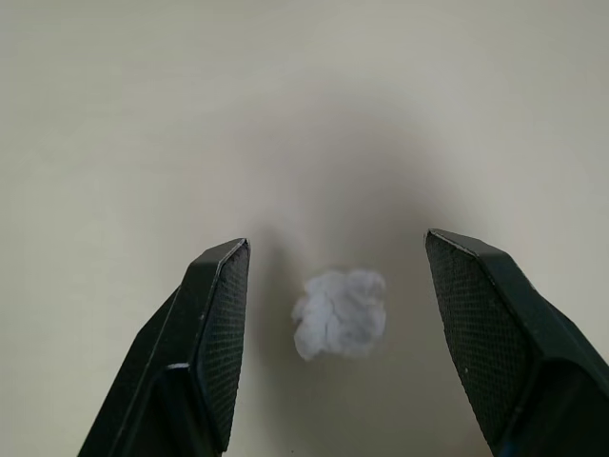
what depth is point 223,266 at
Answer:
75 millimetres.
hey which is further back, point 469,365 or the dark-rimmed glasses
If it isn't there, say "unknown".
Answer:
unknown
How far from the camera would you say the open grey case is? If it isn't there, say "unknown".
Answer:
unknown
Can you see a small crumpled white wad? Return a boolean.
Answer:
True
